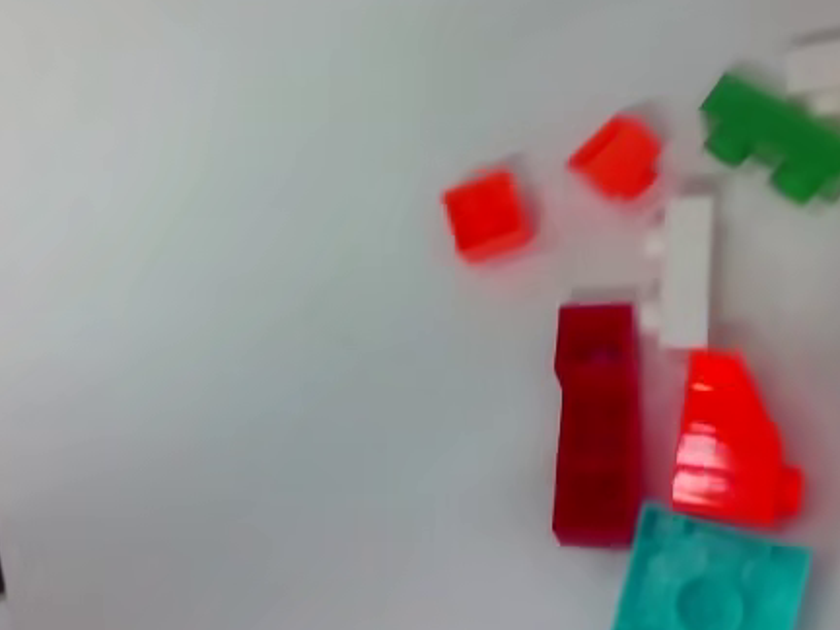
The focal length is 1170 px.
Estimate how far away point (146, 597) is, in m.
0.275
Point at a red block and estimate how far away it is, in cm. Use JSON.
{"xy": [732, 475], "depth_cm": 22.7}
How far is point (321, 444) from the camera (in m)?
0.270
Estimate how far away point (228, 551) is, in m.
0.271
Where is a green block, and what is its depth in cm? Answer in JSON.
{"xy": [813, 158], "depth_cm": 23.7}
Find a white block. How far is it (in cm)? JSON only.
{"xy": [679, 315], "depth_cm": 23.7}
